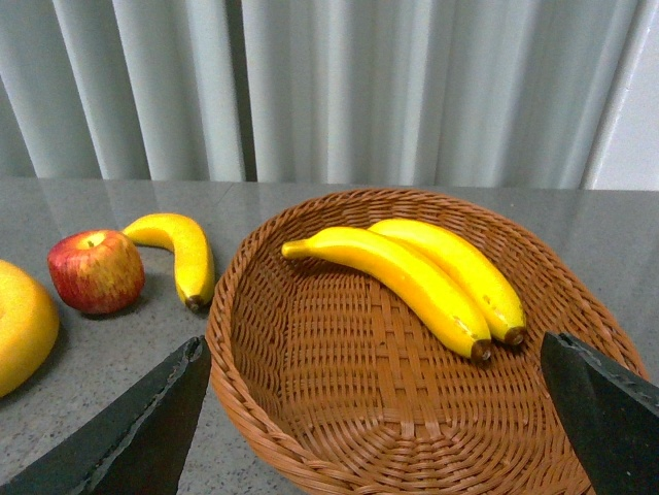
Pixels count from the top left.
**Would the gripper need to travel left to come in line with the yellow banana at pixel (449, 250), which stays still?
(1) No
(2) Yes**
1

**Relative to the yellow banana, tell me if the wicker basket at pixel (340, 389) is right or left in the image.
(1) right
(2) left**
2

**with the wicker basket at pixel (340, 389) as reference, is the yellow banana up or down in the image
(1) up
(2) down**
1

